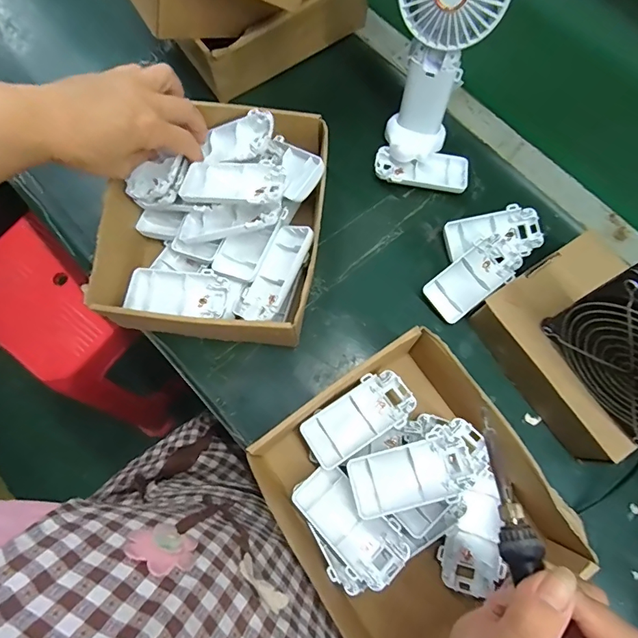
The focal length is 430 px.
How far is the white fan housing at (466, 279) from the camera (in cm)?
42.2
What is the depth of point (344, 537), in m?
0.335
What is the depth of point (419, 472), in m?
0.333
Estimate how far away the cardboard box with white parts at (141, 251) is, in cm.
41.2
